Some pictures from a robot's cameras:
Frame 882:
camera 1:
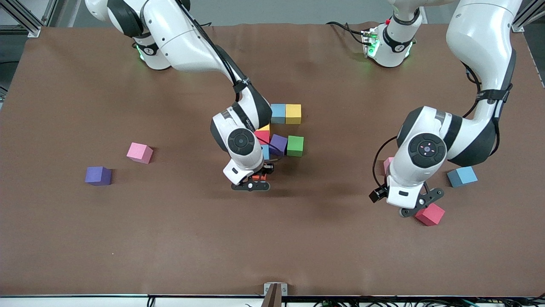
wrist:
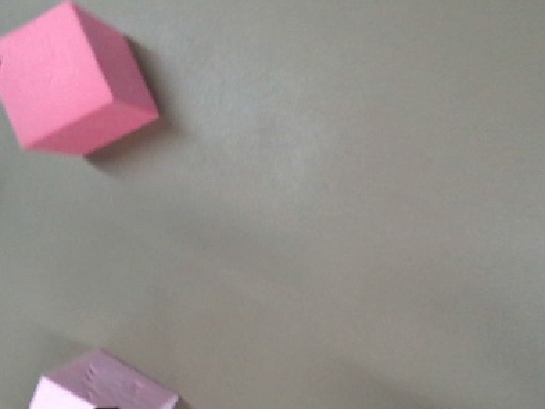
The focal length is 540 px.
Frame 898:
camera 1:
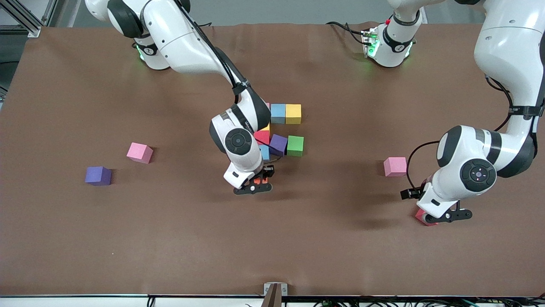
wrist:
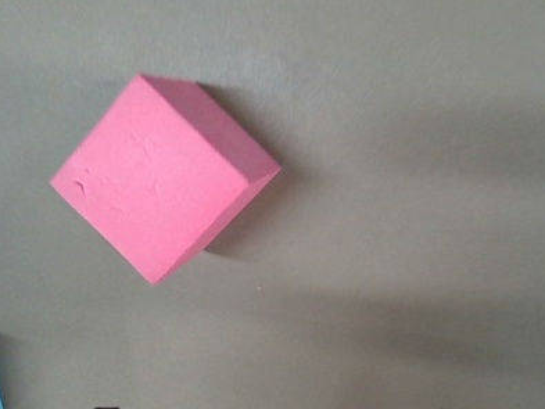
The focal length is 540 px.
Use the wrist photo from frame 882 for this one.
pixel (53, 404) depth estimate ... 29.9 cm
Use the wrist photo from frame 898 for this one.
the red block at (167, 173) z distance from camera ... 21.1 cm
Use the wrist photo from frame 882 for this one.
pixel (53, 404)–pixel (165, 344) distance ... 7.5 cm
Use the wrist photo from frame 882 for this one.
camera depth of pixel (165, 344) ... 34.8 cm
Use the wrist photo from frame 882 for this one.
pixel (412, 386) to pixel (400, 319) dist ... 4.2 cm
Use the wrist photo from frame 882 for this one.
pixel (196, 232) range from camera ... 34.3 cm
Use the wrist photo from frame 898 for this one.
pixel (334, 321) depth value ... 26.7 cm
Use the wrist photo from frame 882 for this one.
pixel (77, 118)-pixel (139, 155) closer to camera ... pixel (77, 118)
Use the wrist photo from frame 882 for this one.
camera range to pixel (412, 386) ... 31.5 cm
